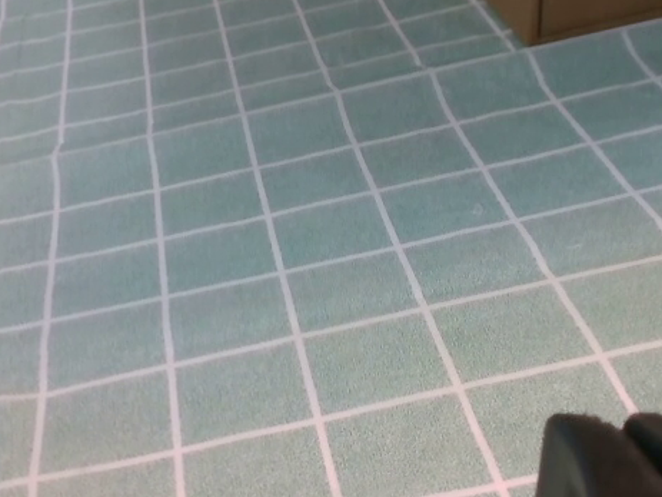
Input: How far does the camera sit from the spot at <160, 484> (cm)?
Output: The spot at <160, 484> sits about 27 centimeters away.
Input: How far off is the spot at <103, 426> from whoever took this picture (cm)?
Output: It's 29 centimeters away.
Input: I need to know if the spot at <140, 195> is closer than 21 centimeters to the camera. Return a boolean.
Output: False
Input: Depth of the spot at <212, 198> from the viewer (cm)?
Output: The depth is 38 centimeters.
